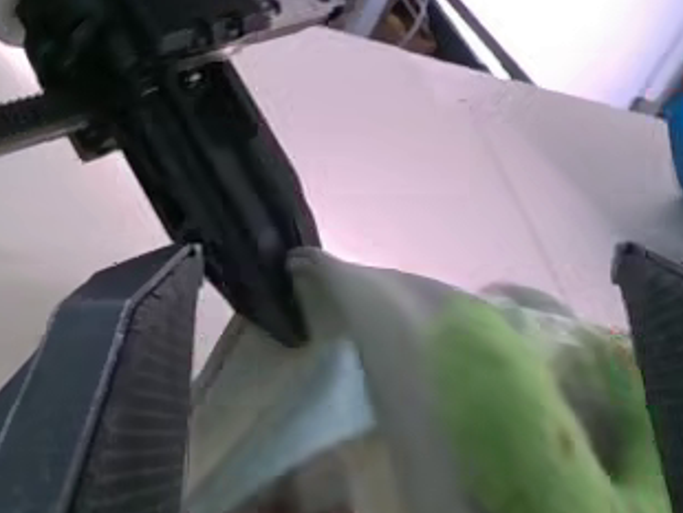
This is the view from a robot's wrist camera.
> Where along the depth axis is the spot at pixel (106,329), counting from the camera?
~74 mm
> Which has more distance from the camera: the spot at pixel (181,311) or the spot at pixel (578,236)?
the spot at pixel (578,236)
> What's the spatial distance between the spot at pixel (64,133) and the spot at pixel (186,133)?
~31 mm
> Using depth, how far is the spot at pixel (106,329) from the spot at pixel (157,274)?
~13 mm
